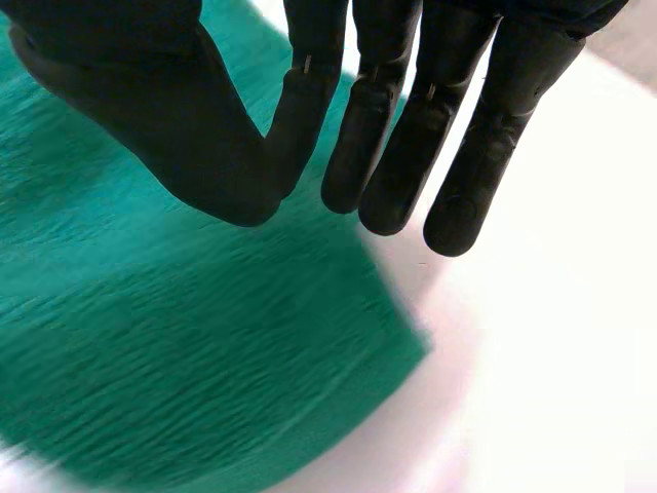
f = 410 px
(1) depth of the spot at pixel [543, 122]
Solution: 387 millimeters
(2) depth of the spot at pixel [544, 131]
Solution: 380 millimeters
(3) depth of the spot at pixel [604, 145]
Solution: 391 millimeters
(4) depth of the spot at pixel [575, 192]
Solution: 348 millimeters
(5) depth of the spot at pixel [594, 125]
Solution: 404 millimeters
